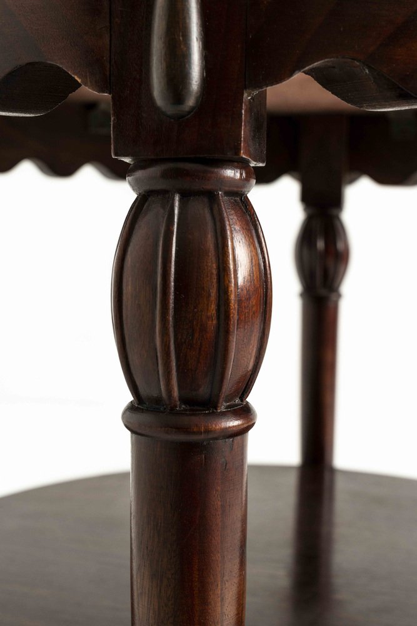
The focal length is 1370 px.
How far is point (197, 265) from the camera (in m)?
0.582
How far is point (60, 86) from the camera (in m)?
0.626
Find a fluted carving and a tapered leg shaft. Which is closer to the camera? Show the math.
Fluted carving: pixel (192, 287), depth ≈ 58.2 cm
Tapered leg shaft: pixel (321, 278), depth ≈ 102.8 cm
Comparison: 58.2 < 102.8
Closer to the camera: fluted carving
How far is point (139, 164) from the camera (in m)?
0.599
